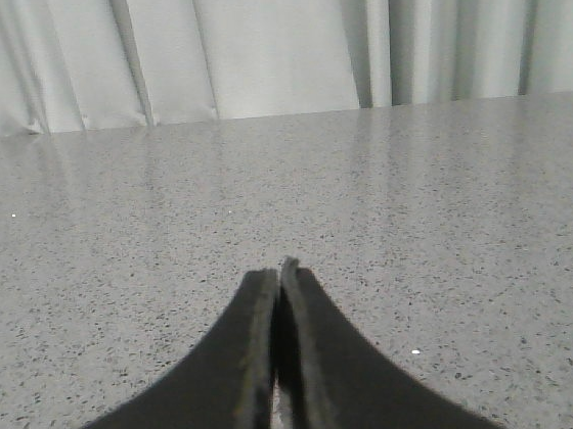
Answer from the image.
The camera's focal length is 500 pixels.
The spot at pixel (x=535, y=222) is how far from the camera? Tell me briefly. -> Roughly 0.345 m from the viewpoint.
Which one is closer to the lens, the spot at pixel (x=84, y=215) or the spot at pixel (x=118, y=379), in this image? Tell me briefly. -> The nearer one is the spot at pixel (x=118, y=379).
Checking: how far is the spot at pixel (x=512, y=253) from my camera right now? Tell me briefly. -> Estimated at 0.311 m.
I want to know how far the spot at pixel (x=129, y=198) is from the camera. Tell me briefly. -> 0.439 m or so.
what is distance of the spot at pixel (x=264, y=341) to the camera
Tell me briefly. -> The spot at pixel (x=264, y=341) sits about 0.088 m away.
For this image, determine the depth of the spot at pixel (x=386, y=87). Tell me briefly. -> Estimated at 0.669 m.
